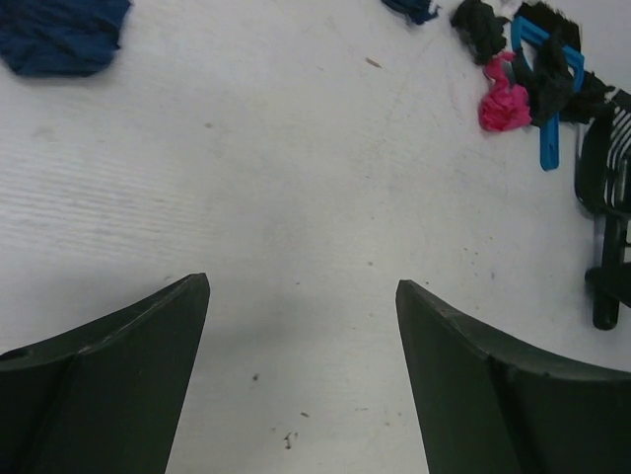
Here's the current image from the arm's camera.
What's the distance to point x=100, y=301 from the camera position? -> Point x=100, y=301 appears at a camera distance of 170 mm.
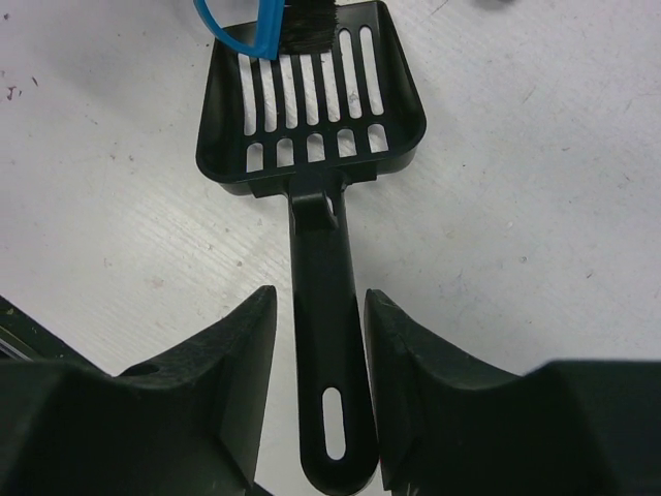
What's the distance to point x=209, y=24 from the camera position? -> Point x=209, y=24 appears at a camera distance of 211 mm.
